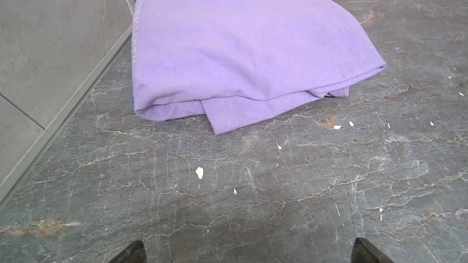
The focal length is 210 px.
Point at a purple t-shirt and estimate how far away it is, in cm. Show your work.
Location: (246, 46)
Edges: (132, 71), (342, 8)
Size in the image = √((342 - 132)² + (71 - 8)²) = 219 px
Physical size ≈ 21.4 cm
Depth = focal length × physical size / size in the image = 210 × 21.4 / 219 = 20.5 cm
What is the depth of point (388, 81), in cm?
22.2
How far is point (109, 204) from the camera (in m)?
0.161
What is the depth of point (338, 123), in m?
0.194
